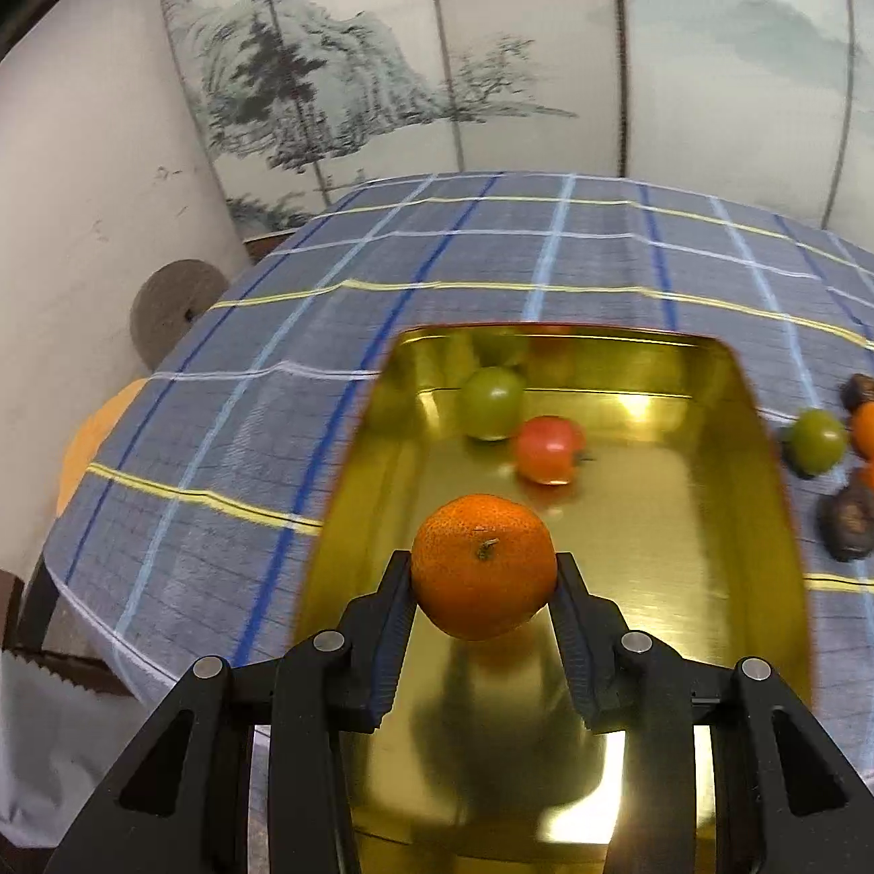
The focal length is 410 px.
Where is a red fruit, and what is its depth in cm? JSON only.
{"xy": [548, 450], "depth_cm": 18.2}
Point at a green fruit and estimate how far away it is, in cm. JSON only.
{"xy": [493, 403], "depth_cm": 19.7}
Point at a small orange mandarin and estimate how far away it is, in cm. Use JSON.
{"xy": [483, 565], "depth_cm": 9.7}
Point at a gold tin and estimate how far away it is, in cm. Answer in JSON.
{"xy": [772, 538], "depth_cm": 13.6}
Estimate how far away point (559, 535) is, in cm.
18.3
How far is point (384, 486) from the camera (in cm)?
19.2
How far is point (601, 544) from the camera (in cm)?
17.8
